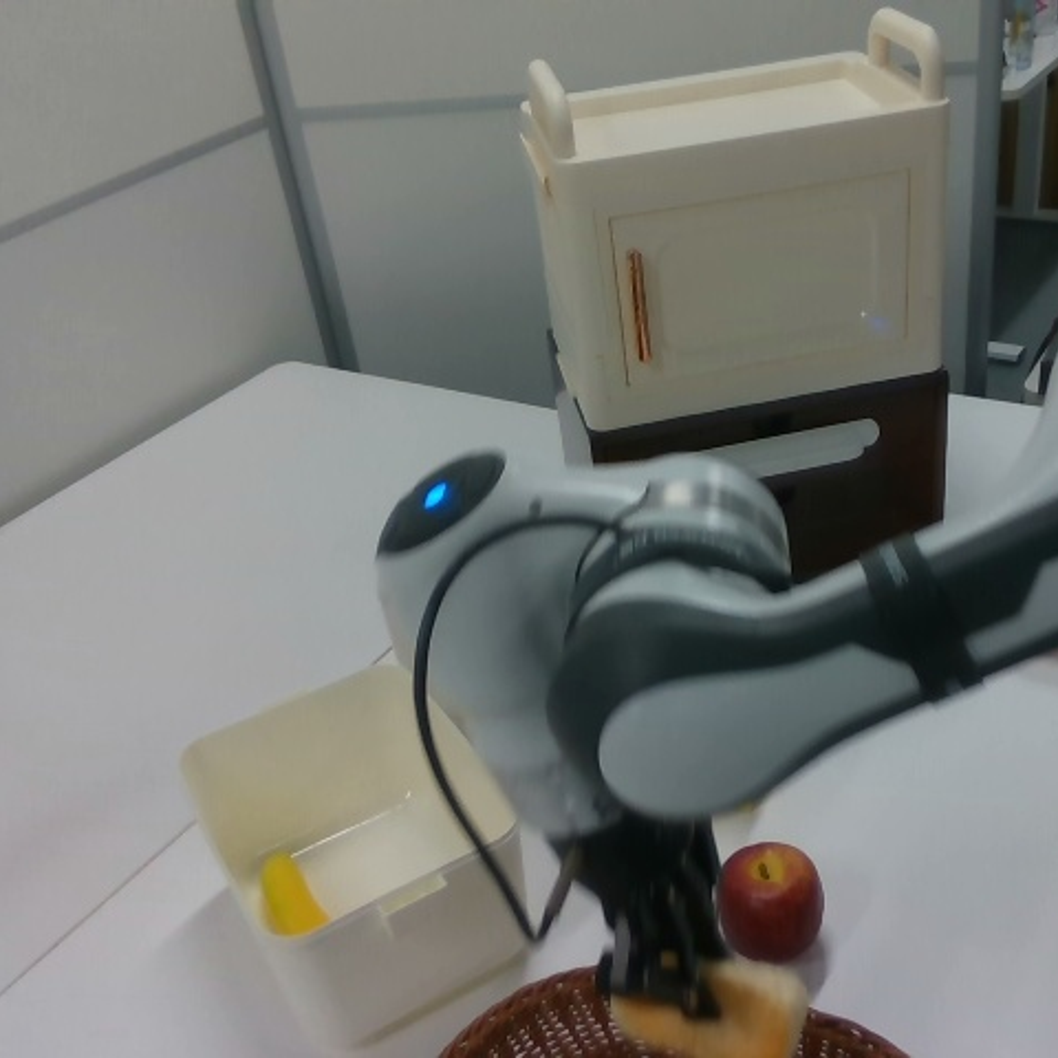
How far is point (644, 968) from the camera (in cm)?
67.9
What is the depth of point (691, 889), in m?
0.74
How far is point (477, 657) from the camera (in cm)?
58.3
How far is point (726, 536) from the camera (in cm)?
54.9
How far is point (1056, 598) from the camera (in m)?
0.48
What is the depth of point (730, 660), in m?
0.49
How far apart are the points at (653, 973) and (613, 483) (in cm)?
27.0
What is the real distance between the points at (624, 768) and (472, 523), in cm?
12.6
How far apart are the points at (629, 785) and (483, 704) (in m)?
0.12
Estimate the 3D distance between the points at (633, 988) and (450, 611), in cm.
23.2
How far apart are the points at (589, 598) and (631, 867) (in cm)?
19.0
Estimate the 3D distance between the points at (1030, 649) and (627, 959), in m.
0.29
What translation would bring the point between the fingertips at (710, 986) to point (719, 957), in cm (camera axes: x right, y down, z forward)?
0.5, -1.5, 0.3
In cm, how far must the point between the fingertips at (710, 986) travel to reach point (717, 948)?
2.2
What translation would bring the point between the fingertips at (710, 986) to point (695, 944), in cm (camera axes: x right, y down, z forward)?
-0.9, -2.4, 0.2
